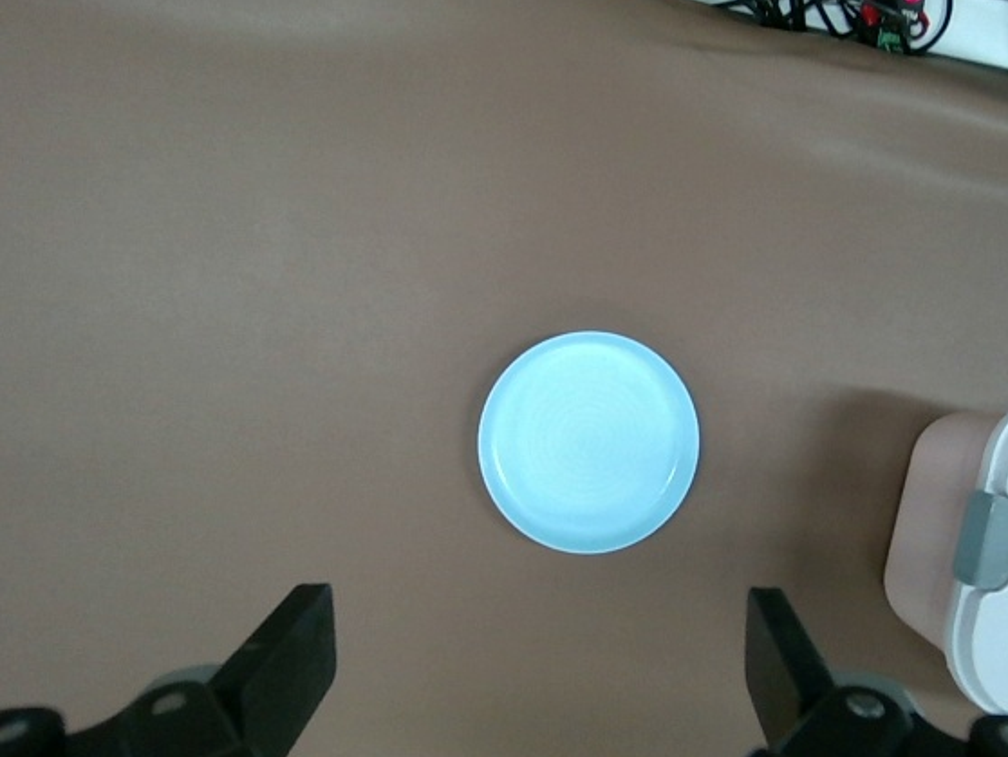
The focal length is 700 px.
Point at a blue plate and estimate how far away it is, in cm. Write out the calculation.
Position in the image: (588, 434)
Edges: (588, 333), (588, 553)
Apparent size = 553 - 333 = 220 px
True size ~ 18.5 cm
Distance = focal length * true size / apparent size = 700 * 18.5 / 220 = 58.9 cm
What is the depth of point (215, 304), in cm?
57.2
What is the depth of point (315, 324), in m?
0.58
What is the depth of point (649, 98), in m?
0.62
